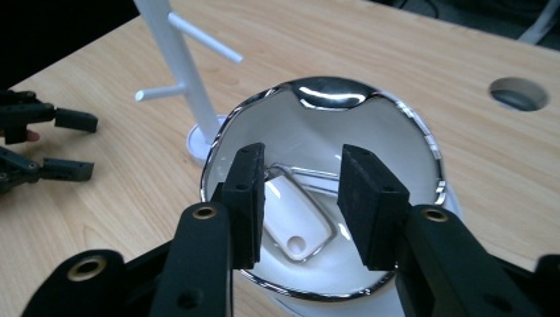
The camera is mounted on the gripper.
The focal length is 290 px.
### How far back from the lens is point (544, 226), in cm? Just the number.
20.7

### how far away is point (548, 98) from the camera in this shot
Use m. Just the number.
0.273

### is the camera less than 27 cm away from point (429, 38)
No

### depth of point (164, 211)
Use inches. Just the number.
10.3

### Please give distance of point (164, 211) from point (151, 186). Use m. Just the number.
0.035

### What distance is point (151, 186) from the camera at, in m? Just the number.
0.281

